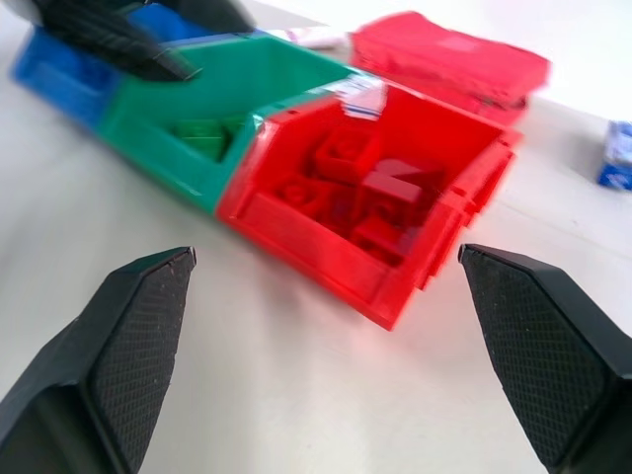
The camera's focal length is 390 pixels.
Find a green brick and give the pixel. column 202, row 141
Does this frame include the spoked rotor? no
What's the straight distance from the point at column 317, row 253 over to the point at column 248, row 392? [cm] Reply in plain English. It's about 7.9 centimeters.
